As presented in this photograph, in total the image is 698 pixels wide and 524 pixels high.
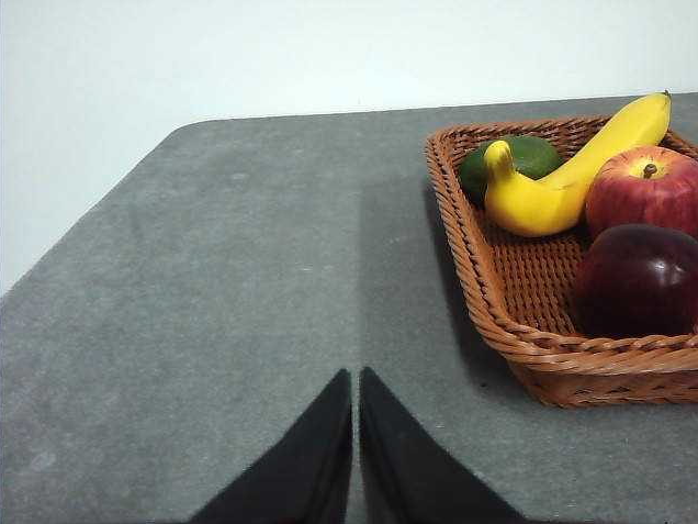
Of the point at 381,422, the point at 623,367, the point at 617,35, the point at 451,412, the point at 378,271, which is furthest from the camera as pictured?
the point at 617,35

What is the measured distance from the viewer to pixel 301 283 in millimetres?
359

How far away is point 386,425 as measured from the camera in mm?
92

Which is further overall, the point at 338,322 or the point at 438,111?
the point at 438,111

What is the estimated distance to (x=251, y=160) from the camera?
0.582 metres

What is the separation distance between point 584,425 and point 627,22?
61.1cm

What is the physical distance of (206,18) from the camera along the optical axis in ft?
2.146

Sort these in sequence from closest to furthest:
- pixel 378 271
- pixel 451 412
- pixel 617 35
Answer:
pixel 451 412
pixel 378 271
pixel 617 35

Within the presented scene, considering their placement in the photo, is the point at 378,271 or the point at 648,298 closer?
the point at 648,298

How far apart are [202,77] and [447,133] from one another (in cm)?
41.3

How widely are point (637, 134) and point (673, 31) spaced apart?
41.8 centimetres

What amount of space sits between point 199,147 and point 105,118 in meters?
0.185

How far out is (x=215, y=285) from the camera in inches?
14.33

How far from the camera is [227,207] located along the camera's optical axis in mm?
475

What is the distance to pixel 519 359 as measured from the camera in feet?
0.684

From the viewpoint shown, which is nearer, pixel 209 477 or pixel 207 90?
pixel 209 477

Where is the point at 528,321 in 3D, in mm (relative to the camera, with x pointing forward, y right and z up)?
(294, 106, -35)

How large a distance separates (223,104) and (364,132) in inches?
8.50

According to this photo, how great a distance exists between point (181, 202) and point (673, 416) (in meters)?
0.427

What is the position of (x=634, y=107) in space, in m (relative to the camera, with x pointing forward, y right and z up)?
(0.379, 0.218, 0.118)

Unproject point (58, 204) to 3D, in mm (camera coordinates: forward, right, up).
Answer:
(790, -454, 89)

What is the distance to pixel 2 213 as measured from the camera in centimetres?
79.8

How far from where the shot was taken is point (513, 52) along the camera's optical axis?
0.666 meters
